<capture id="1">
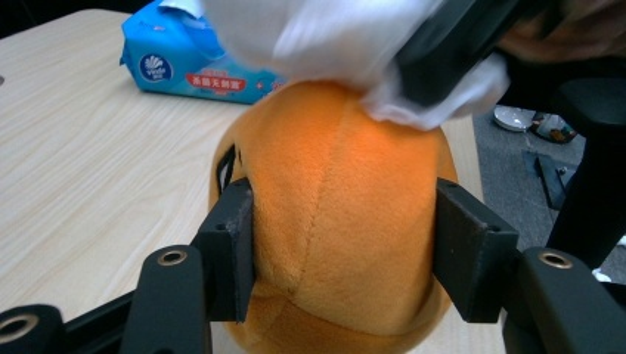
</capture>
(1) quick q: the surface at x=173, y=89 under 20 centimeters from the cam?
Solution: no
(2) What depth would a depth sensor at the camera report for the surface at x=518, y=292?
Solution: 6.6 centimeters from the camera.
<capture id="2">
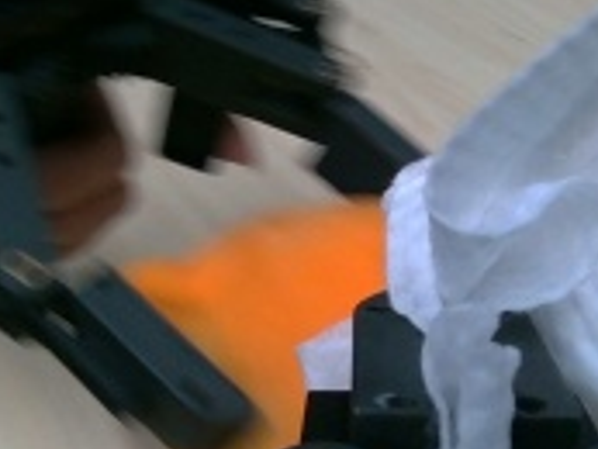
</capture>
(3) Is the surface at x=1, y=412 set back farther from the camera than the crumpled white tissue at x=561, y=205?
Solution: yes
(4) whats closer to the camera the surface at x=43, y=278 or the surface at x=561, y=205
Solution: The surface at x=561, y=205, by the look of it.
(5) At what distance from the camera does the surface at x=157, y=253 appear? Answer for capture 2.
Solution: 30.8 centimeters.
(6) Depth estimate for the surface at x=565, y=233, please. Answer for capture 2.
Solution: Depth: 9.3 centimeters.
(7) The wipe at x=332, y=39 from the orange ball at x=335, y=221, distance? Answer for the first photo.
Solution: Somewhere around 5.1 centimeters.
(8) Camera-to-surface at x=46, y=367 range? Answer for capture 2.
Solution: About 26.8 centimeters from the camera.
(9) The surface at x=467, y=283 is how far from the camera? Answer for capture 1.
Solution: It's about 7.4 centimeters away.
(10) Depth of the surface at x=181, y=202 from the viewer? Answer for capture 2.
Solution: 33.0 centimeters, roughly.
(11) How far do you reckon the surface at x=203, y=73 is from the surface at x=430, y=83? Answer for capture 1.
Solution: About 27.2 centimeters apart.
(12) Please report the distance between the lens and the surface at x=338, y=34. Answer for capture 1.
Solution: 8.8 centimeters from the camera.
